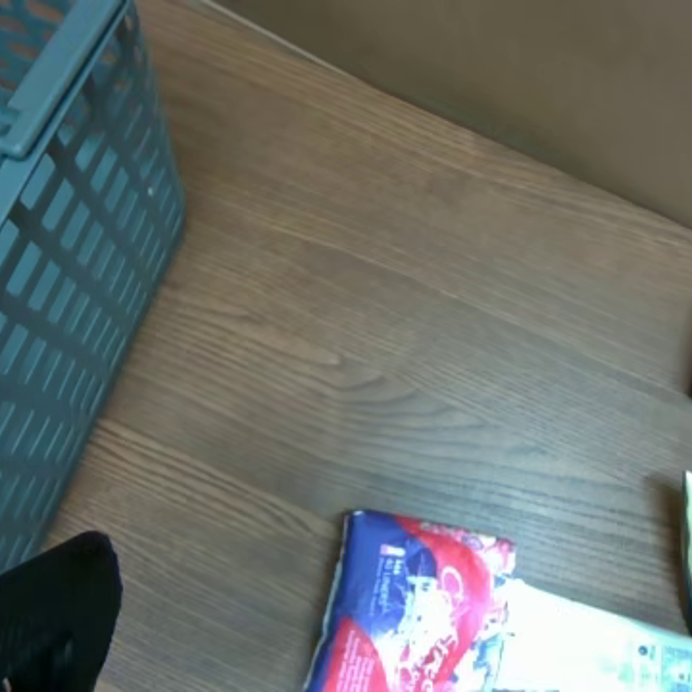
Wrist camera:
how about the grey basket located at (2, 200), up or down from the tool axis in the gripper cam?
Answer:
Up.
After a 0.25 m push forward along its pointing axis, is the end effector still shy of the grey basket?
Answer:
no
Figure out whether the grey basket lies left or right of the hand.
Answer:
Hmm, left.
